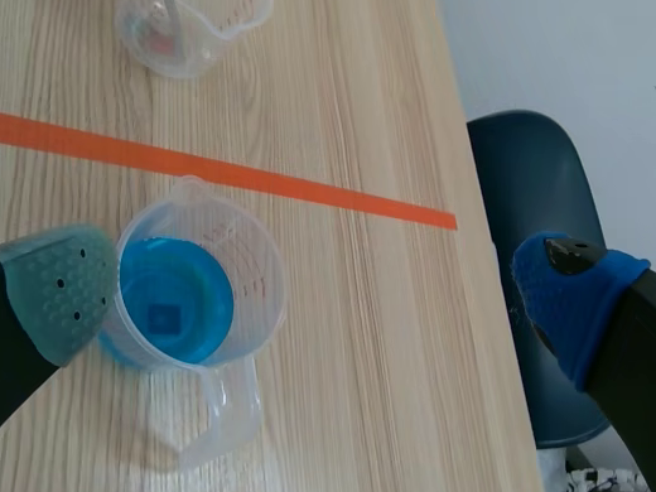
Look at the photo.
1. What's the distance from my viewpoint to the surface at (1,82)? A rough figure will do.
313mm
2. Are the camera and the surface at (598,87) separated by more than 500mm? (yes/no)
yes
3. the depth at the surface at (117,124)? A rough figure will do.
350mm
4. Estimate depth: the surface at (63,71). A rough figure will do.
338mm
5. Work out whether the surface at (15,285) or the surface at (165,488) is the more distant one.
the surface at (165,488)
